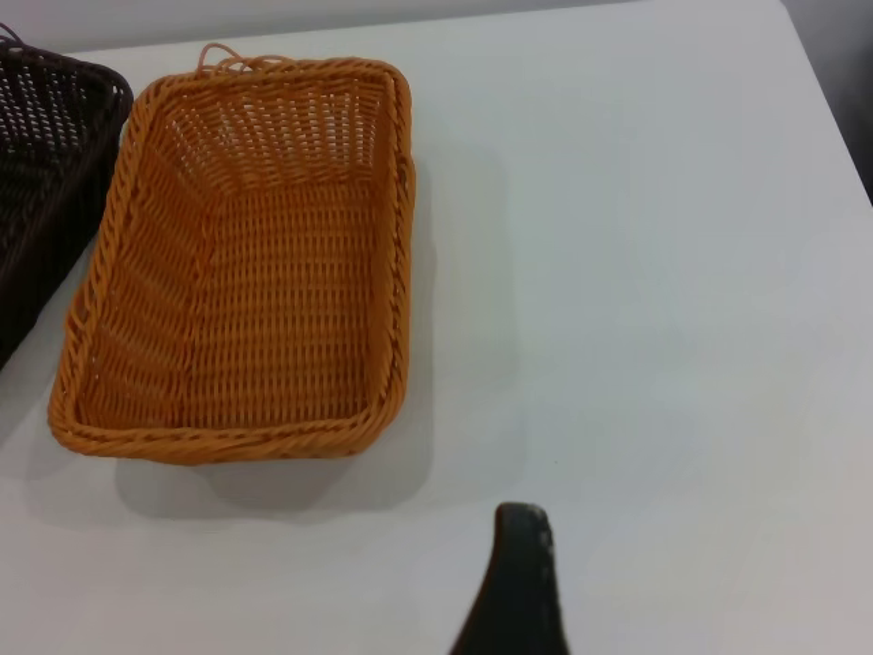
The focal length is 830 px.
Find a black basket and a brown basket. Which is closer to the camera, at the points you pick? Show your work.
Black basket: at (48, 150), depth ≈ 68.0 cm
Brown basket: at (246, 273), depth ≈ 60.2 cm
Compare the depths: 60.2 < 68.0
Closer: brown basket
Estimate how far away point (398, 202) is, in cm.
52.1
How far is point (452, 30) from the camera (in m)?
0.74
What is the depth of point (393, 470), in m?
0.51
